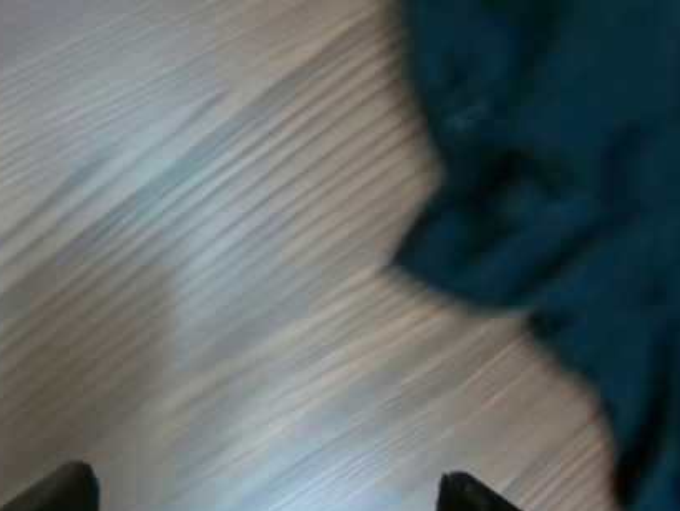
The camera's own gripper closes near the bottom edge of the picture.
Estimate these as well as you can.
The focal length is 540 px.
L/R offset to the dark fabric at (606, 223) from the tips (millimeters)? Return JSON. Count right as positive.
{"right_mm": 211}
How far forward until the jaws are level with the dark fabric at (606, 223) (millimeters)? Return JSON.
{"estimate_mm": 254}
